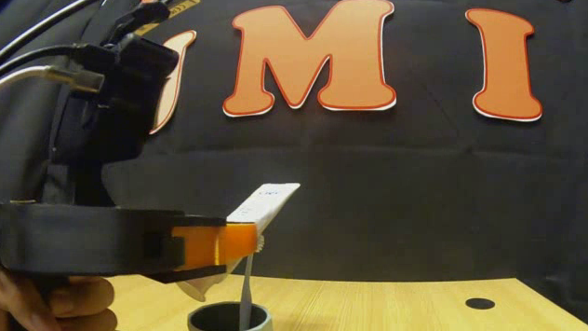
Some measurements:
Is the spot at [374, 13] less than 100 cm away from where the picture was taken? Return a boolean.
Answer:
True
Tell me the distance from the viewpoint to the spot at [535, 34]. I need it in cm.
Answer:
41.7 cm.
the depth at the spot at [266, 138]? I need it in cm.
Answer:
59.6 cm.
